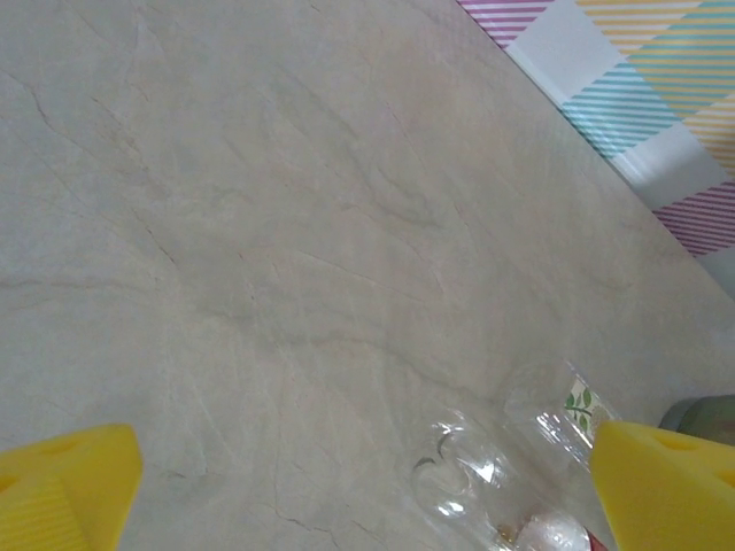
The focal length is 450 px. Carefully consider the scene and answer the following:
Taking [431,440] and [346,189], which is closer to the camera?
[431,440]

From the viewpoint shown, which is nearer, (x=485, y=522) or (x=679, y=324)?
(x=485, y=522)

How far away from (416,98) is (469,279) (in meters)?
0.167

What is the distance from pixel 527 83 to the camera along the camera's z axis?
1.567 ft

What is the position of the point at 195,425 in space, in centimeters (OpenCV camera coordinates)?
(-9.1, 8.2, 24.7)

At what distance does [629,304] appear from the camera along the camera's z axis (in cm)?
45.5

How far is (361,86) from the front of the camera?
0.370 meters

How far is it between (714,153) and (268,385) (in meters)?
0.493

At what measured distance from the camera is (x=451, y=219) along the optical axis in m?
0.375

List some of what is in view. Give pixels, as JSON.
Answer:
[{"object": "transparent bottle", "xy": [488, 476]}]

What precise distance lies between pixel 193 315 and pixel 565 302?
322 millimetres

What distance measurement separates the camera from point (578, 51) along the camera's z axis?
0.443 m

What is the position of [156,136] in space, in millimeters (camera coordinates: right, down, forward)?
(-128, -89, 281)

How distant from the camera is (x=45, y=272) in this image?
0.235 meters

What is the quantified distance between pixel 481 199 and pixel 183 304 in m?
0.264

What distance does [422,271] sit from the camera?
347mm

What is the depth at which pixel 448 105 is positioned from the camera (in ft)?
1.351

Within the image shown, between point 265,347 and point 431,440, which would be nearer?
point 265,347
